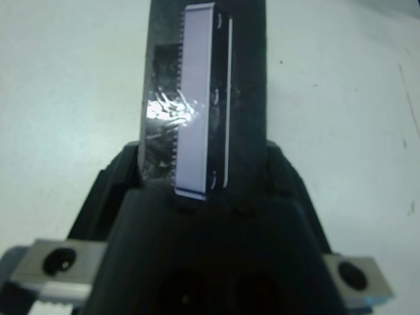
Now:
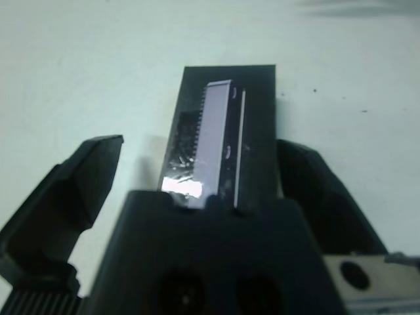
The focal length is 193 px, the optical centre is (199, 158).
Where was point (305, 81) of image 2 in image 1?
[275, 51]
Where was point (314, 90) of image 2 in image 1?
[281, 62]
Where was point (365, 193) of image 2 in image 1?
[309, 147]
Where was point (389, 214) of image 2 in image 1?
[323, 162]
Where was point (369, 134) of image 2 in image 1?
[316, 103]
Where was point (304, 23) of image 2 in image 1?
out of view
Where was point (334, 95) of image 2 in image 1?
[295, 68]
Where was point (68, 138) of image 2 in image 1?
[27, 79]
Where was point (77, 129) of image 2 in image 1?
[37, 69]
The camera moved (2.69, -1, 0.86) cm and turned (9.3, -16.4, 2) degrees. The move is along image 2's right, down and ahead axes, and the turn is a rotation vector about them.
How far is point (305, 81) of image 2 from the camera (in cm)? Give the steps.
Same point in image 1: (275, 51)
Lens distortion: small
Without the rotation = (275, 51) rotated by (-9.3, 16.4, -2) degrees = (335, 72)
Parallax in x = 335 - 305 = 30 px
Pixels from centre = 335 - 199 = 136 px
Depth = (focal length × move right - pixels from centre × move ahead) / parallax = (193 × 2.69 - 136 × 0.86) / 30 = (519.17 - 116.96) / 30 = 402.21 / 30 = 13.4 cm
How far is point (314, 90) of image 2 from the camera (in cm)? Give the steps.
Same point in image 1: (281, 62)
Lens distortion: small
Without the rotation = (281, 62) rotated by (-9.3, 16.4, -2) degrees = (344, 82)
Parallax in x = 344 - 314 = 30 px
Pixels from centre = 344 - 199 = 145 px
Depth = (focal length × move right - pixels from centre × move ahead) / parallax = (193 × 2.69 - 145 × 0.86) / 30 = (519.17 - 124.7) / 30 = 394.47 / 30 = 13.1 cm
